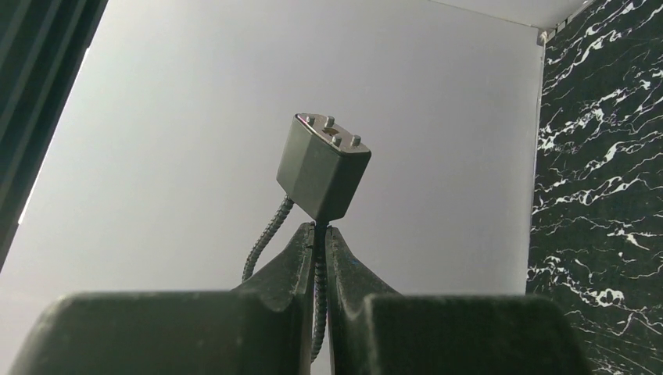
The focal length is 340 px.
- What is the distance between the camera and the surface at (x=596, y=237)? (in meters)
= 0.511
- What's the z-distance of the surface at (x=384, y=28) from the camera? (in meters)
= 0.758
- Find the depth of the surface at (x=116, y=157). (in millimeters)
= 652
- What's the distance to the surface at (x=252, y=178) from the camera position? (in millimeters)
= 668
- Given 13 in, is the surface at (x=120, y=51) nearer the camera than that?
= Nope
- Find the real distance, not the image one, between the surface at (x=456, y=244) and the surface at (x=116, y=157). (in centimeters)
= 69.4
